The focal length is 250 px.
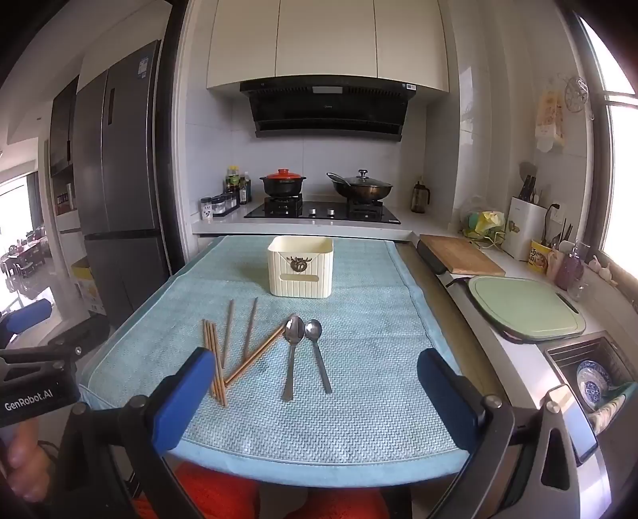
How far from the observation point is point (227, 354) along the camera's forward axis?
44.2 centimetres

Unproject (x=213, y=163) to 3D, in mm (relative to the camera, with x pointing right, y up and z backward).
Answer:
(-587, 646, -1212)

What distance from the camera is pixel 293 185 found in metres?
1.23

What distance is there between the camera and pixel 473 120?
2.646 ft

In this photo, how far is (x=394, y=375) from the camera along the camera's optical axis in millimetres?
405

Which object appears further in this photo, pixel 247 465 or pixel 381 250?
pixel 381 250

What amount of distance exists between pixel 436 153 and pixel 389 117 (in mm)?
339

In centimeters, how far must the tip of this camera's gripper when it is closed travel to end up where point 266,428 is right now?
26.6

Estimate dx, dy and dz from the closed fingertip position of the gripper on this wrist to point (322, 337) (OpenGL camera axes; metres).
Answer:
(0.013, -0.091, -0.375)

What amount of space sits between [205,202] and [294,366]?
982 millimetres

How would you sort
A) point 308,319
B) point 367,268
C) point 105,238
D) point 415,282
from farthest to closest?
point 105,238 → point 367,268 → point 415,282 → point 308,319

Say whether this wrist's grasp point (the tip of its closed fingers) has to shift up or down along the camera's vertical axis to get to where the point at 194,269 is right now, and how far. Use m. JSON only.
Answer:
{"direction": "up", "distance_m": 0.061}

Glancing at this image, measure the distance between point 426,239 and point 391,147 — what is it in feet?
2.80

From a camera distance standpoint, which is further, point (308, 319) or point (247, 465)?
point (308, 319)

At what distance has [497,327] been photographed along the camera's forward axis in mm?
402

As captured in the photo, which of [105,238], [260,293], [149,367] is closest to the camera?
[149,367]

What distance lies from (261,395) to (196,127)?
1223 mm

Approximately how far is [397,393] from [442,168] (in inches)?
46.99

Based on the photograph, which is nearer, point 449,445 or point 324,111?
point 449,445

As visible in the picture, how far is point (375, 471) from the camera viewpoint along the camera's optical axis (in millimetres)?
248

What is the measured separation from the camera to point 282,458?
26.9 centimetres

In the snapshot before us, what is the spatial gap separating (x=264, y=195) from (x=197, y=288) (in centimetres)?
107.1

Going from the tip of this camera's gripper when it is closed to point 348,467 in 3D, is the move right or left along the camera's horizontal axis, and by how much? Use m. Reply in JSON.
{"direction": "right", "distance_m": 0.044}

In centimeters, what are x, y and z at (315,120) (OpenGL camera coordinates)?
(-0.2, 90.3, -121.6)

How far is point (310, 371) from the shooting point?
1.370 ft

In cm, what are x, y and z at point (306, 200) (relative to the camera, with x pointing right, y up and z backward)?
(-6.3, 49.9, -155.8)

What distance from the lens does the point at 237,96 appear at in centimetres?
118.2
